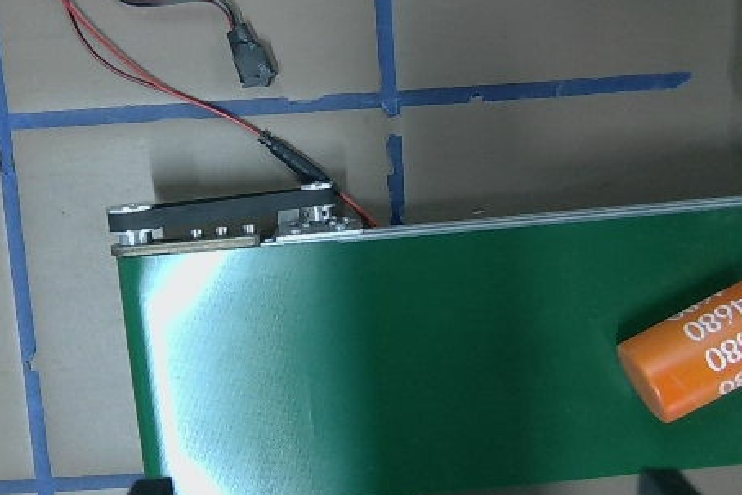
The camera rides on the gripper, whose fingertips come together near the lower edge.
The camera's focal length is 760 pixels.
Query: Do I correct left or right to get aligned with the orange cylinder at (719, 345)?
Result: right
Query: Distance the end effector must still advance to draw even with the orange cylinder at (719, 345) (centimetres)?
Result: 24.1 centimetres
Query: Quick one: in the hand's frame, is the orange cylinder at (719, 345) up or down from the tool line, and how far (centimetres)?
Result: down by 3.6 centimetres
